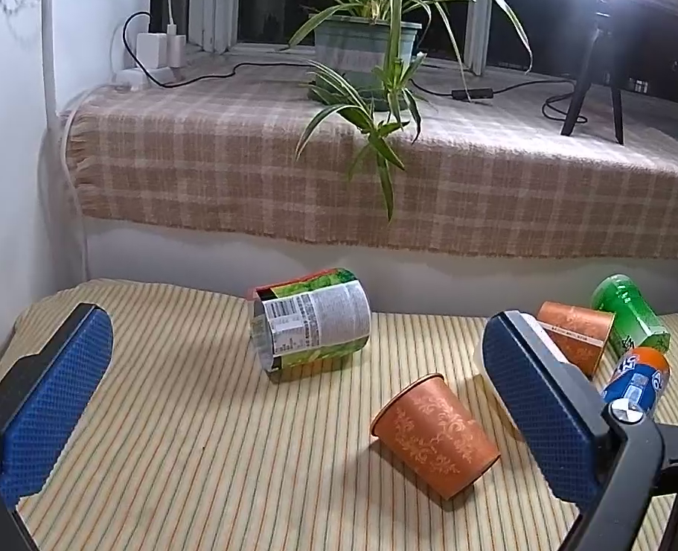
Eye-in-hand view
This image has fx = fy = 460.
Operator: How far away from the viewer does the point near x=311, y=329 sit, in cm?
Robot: 39.7
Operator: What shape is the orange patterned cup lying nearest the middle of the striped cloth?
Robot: It is a tapered cylinder, wider at the rim than at the base.
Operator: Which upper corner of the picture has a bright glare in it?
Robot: The upper right corner
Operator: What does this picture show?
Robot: Two blue-padded gripper fingers reach over a striped cloth with cups and containers lying on it, in front of a ledge holding a potted plant.
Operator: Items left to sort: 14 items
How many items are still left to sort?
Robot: 14 items
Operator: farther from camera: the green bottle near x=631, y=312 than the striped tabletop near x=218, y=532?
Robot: yes
